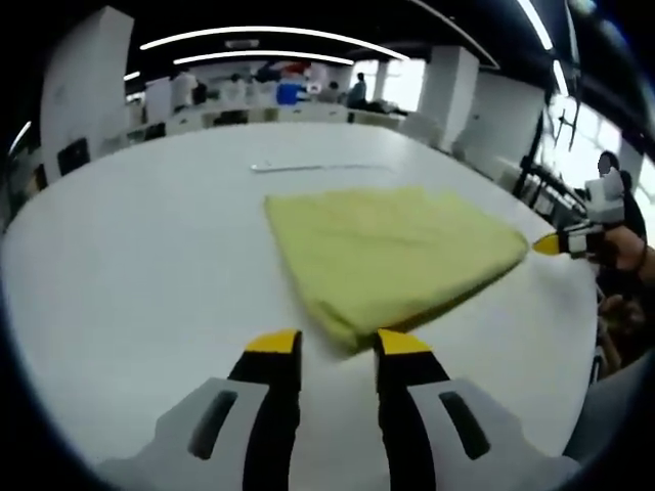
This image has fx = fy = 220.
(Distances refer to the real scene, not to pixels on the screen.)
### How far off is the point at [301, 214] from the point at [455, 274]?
18.9 cm

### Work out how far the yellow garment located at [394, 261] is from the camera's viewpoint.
20.7 cm

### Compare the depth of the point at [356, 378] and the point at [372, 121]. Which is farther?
The point at [372, 121]

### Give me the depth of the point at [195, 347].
11.7 cm

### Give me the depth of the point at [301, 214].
25.7 cm

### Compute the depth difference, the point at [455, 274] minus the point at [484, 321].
4.6 cm

